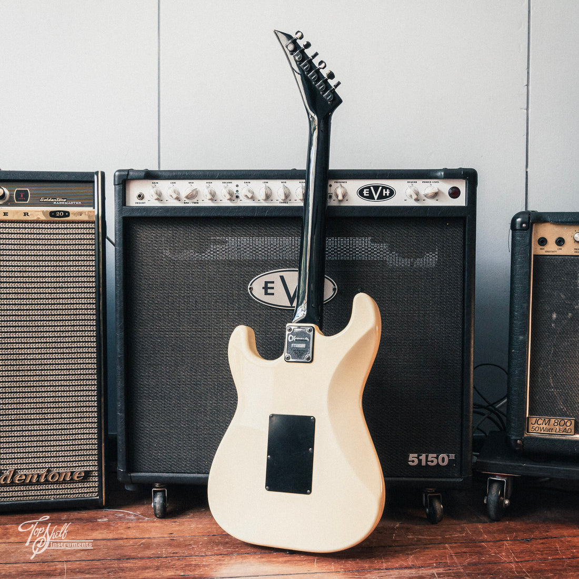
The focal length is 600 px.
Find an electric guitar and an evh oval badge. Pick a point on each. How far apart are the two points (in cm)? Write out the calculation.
Electric guitar: pixel (305, 391), depth ≈ 106.8 cm
Evh oval badge: pixel (283, 288), depth ≈ 118.1 cm
Offset in the image plane ≈ 18.8 cm
Depth offset = 118.1 - 106.8 = 11.3 cm
Distance = √(offset in the image plane² + depth offset²) = √(18.8² + 11.3²) = 21.9 cm
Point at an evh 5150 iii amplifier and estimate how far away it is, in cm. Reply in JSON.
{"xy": [253, 285], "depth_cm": 118.5}
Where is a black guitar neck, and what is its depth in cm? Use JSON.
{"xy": [316, 173], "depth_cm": 114.1}
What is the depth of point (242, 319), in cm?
119.0
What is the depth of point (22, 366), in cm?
116.9
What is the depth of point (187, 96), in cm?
153.2
